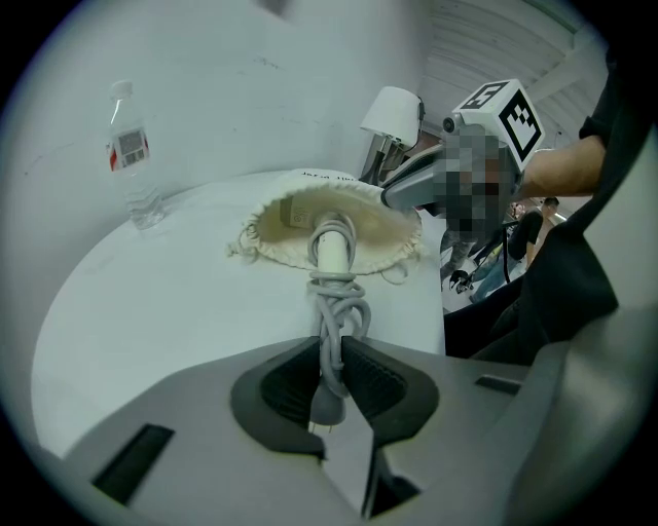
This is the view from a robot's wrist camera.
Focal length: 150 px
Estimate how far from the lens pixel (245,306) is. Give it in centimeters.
It's 13.9 cm away.
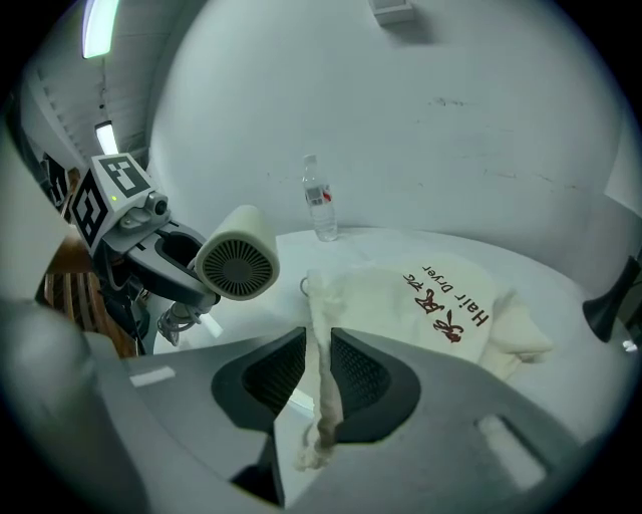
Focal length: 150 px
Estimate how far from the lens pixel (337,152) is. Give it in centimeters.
It's 36.5 cm away.
